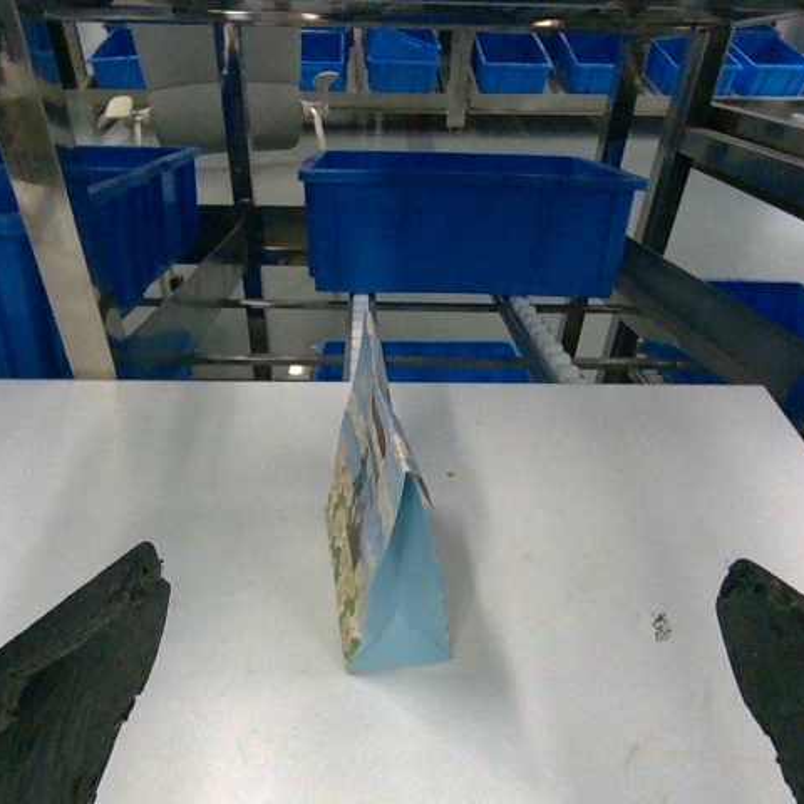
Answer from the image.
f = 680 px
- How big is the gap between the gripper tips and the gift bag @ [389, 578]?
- Around 21.4 cm.
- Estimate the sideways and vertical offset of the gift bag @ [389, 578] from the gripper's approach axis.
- Left: 0.9 cm; down: 14.9 cm.
